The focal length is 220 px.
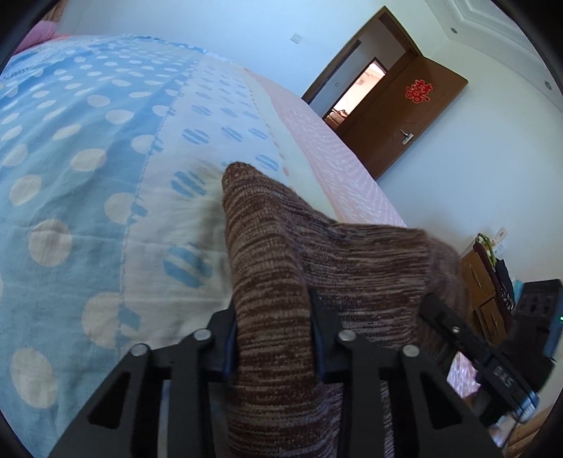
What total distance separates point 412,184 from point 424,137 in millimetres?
536

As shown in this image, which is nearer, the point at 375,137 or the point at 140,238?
the point at 140,238

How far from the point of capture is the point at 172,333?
0.279 ft

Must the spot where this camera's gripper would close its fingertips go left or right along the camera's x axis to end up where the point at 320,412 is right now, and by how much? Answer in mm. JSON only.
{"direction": "right", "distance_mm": 19}

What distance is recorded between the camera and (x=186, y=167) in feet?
0.519

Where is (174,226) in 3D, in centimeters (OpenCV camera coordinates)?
(-6.1, -0.8, 12.0)

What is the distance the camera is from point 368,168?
2074mm

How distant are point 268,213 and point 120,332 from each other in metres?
0.094

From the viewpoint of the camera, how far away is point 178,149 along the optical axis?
0.541 feet

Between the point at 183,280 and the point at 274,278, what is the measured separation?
0.050m

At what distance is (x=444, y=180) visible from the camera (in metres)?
1.426

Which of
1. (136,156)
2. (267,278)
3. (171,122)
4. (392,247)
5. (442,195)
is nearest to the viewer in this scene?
(267,278)

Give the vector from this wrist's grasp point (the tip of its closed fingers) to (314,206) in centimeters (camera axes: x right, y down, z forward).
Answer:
(4.6, -7.4, 11.3)

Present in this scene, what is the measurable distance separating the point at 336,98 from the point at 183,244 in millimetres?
4372

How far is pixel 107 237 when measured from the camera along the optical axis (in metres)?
0.090

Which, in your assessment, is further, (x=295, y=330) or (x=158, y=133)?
(x=158, y=133)

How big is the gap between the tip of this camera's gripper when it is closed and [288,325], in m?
0.050

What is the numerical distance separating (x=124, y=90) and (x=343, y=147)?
0.609m

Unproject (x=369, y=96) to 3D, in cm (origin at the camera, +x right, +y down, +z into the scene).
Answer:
(116.1, -175.7, 201.7)

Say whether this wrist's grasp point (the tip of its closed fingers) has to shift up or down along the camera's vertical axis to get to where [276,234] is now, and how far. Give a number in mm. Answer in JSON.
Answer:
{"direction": "up", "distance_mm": 38}

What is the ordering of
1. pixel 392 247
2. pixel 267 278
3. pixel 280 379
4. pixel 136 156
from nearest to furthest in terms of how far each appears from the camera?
pixel 280 379
pixel 267 278
pixel 136 156
pixel 392 247

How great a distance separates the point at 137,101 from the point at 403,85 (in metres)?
2.666

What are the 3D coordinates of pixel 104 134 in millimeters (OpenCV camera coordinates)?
(-146, -90, 124)

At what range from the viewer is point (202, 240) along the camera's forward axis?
12.7cm

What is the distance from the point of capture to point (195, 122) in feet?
0.681

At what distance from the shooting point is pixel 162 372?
6.1cm

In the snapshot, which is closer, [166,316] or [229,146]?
[166,316]
